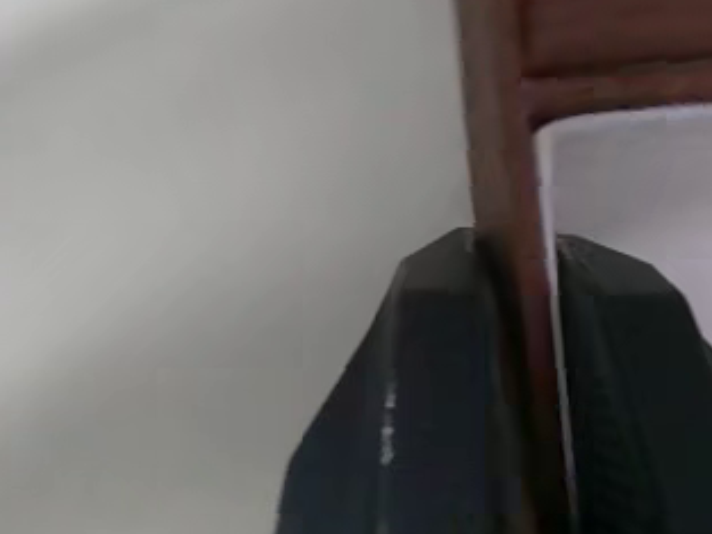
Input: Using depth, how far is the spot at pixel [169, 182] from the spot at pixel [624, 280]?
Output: Roughly 5.5 cm
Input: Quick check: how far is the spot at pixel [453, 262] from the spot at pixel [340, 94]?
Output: Roughly 2.9 cm
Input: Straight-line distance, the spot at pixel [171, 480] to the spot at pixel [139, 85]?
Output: Roughly 4.6 cm
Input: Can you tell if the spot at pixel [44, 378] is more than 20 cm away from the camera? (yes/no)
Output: No
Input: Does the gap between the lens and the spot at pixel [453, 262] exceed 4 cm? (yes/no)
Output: Yes
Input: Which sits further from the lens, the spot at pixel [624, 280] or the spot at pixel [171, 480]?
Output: The spot at pixel [171, 480]
